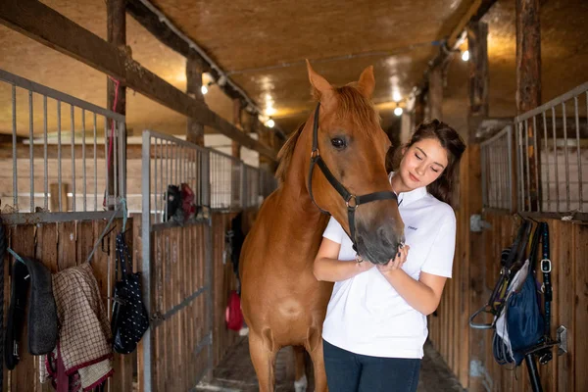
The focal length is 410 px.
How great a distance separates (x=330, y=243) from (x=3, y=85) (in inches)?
145

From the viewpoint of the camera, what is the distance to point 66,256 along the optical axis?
1663 millimetres

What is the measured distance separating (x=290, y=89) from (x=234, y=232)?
2.87m

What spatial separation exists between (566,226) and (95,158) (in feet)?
6.76

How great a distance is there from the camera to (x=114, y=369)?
77.9 inches

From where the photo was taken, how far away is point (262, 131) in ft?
26.2

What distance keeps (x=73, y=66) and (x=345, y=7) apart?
269 cm

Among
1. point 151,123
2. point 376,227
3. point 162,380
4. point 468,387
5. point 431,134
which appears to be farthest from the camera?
point 151,123

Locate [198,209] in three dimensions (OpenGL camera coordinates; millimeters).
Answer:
(-715, -99, -3033)

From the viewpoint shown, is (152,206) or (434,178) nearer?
(434,178)

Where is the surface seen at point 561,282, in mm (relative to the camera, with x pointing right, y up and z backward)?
(1127, -366, -1710)

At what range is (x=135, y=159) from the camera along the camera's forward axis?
14.1 feet

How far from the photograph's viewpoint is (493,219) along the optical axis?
268 centimetres

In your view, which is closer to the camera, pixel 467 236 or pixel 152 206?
pixel 467 236

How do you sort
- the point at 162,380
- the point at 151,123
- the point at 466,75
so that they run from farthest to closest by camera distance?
the point at 151,123 > the point at 466,75 > the point at 162,380

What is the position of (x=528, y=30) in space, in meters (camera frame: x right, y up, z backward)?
(1.40, 0.99, -2.42)

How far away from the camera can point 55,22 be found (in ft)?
5.24

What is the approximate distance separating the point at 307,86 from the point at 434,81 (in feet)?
5.70

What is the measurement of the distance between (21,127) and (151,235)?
5.83 meters

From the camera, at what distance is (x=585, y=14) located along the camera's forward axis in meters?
3.65

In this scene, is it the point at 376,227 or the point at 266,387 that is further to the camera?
the point at 266,387

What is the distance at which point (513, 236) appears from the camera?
87.3 inches

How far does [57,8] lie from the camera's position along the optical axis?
2789 mm
